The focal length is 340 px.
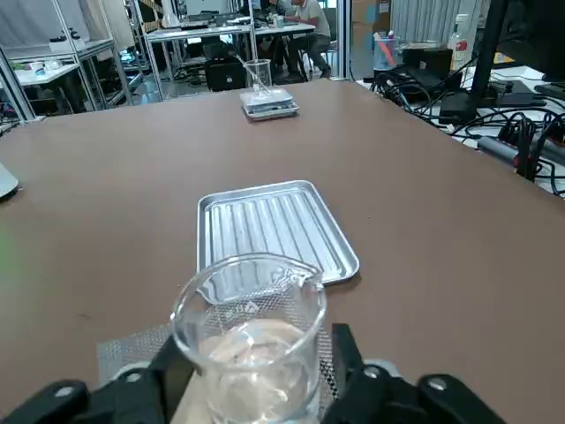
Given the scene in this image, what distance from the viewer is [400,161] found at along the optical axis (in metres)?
0.674

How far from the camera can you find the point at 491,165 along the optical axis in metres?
0.630

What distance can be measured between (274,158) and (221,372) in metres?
0.628

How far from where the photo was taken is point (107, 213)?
59.4 centimetres

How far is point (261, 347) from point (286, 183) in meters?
0.462

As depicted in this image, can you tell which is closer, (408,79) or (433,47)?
(408,79)

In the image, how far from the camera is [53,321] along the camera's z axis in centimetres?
39.4

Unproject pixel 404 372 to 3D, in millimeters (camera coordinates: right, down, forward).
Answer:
(110, 144, 309)

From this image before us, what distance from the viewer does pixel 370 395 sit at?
0.091 meters

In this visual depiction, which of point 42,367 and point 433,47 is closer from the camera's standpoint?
point 42,367

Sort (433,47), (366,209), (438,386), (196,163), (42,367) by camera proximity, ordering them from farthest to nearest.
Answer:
(433,47)
(196,163)
(366,209)
(42,367)
(438,386)

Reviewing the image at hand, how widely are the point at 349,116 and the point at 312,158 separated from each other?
28.8 centimetres

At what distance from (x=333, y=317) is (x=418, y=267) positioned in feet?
0.441

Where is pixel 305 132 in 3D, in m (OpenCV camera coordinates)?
(0.053, -0.202, 0.849)

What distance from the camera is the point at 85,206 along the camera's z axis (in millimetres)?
622

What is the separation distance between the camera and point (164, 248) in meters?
0.493

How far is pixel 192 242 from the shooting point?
1.639ft

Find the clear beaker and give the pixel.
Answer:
(250, 332)
